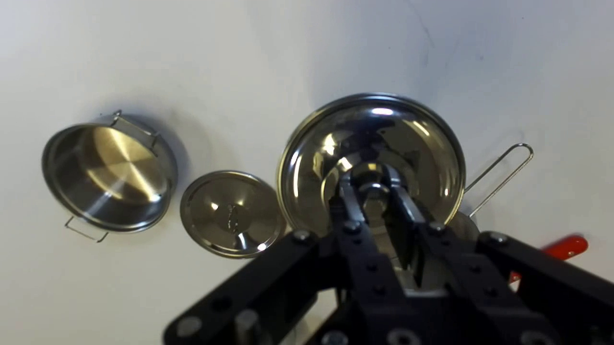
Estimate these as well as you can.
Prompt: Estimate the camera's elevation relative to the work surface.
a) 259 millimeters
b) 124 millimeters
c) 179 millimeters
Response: a)

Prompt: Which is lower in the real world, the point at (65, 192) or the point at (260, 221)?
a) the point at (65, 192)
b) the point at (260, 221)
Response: b)

